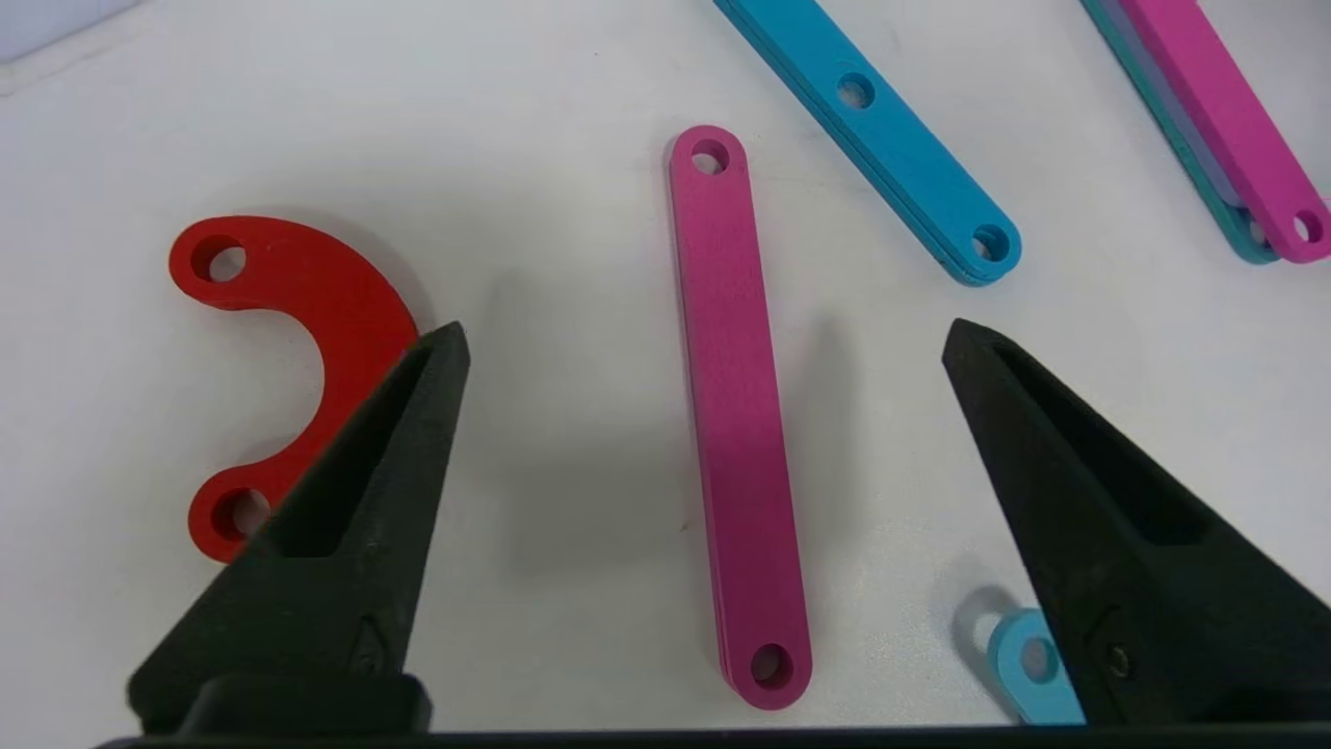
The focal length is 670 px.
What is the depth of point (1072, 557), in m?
0.09
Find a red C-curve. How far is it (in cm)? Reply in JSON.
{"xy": [307, 279], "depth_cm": 13.8}
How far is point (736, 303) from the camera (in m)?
0.15
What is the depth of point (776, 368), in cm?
15.7
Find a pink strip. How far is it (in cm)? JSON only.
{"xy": [732, 367], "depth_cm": 15.0}
